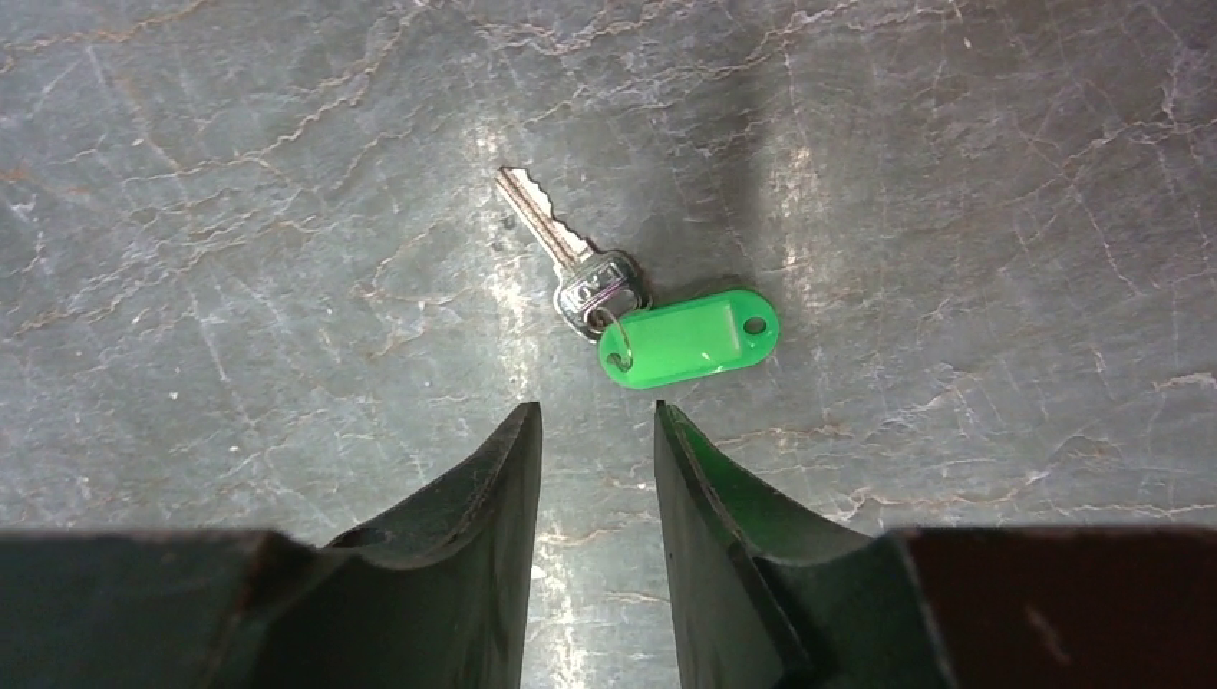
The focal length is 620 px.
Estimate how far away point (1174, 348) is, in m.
0.153
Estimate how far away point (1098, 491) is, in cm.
17.2
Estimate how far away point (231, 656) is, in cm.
3.1
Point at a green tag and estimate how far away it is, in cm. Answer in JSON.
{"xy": [708, 336], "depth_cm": 16.7}
